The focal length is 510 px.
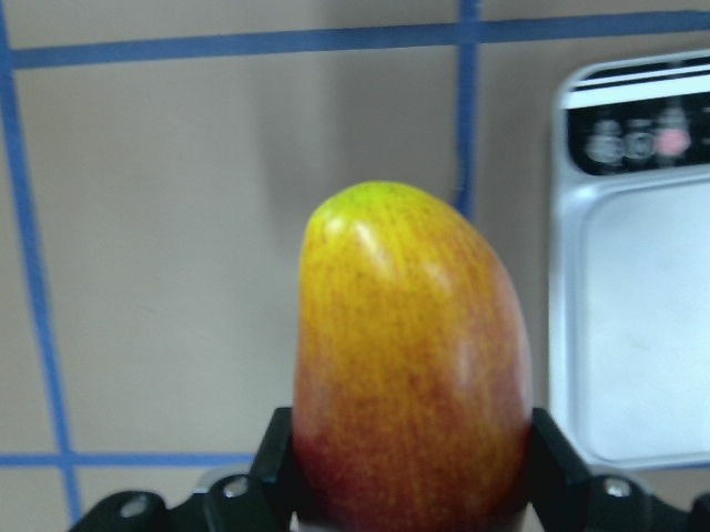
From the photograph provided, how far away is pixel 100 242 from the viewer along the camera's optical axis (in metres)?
0.278

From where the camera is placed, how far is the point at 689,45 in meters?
0.248

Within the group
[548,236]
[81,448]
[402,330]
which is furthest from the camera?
[81,448]

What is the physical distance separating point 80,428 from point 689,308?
1.098 ft

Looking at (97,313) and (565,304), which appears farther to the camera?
(97,313)

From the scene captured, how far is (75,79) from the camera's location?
0.853ft

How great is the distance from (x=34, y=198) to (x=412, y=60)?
21.0cm

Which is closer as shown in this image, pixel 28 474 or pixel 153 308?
pixel 153 308

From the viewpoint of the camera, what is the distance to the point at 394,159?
264mm

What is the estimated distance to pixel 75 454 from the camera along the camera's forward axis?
0.307 metres

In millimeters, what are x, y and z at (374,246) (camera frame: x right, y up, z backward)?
(4, 5, -119)

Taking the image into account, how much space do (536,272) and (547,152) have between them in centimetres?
6.2

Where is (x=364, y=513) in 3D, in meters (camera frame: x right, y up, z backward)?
(0.001, -0.057, -0.119)

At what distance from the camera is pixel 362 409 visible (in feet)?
0.382

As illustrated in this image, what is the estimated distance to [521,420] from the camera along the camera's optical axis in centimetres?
13.0

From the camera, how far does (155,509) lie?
0.102 meters

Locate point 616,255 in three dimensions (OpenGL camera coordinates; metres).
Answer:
(0.118, 0.006, -0.235)

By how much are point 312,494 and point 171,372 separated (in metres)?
0.193

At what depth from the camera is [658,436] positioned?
25.8 centimetres

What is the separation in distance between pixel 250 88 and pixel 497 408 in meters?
0.205

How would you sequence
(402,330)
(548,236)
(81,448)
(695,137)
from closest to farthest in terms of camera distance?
(402,330) → (695,137) → (548,236) → (81,448)

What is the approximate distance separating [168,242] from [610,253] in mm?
222

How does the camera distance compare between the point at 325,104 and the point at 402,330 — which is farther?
the point at 325,104
